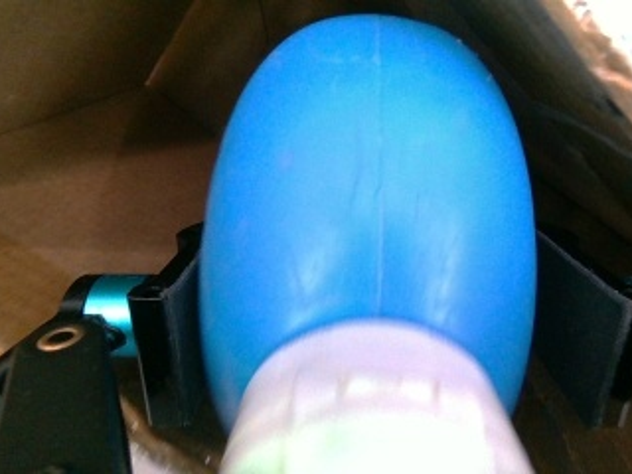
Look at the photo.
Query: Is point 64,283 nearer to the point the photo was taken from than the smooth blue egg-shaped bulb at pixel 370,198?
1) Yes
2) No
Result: 2
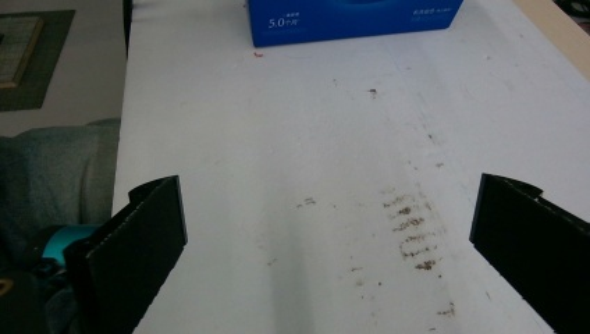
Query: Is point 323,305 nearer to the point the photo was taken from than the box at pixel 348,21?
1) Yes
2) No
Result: 1
